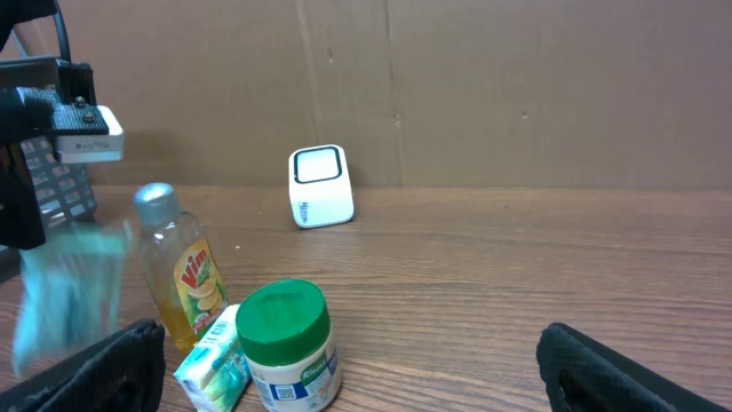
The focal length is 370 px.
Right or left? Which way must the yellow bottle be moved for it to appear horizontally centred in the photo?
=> Right.
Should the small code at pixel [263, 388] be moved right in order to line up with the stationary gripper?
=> Yes.
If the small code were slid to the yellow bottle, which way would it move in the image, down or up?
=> Up.
